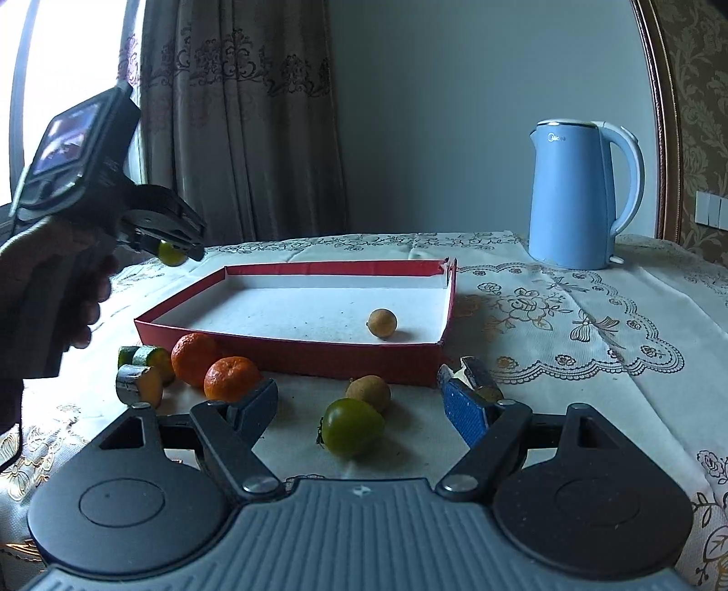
how far is it point column 144, row 72 to point column 182, row 360
I need it in m. Round it.
Roughly 0.96 m

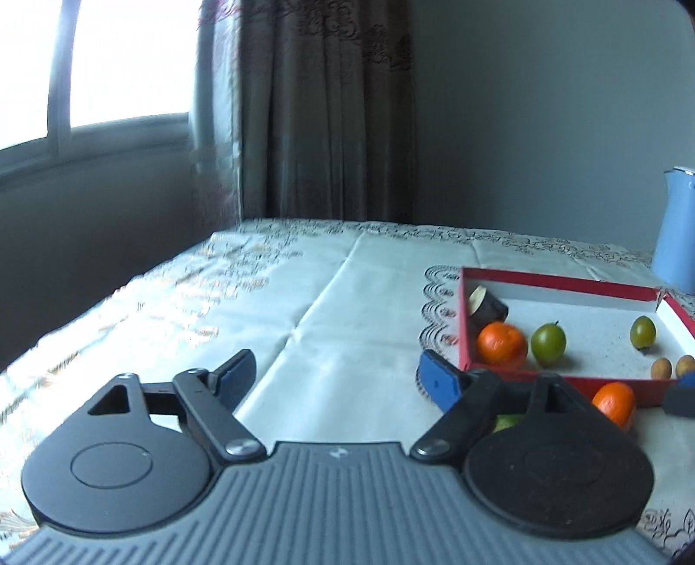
how far is it point column 257, row 118 to point column 273, row 274
I need it in m. Round it.
Roughly 0.46 m

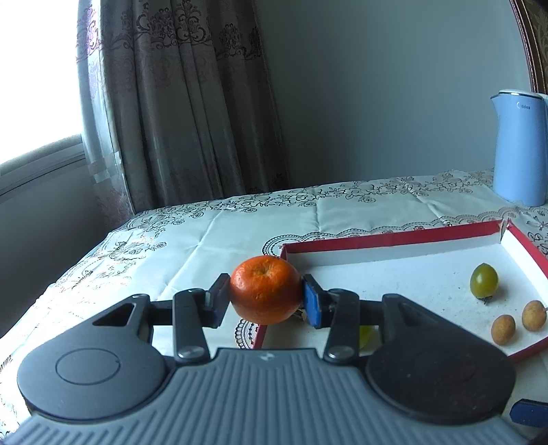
how far is it point column 148, row 179 to point column 351, row 350
I need it in m. Round it.
Roughly 0.76 m

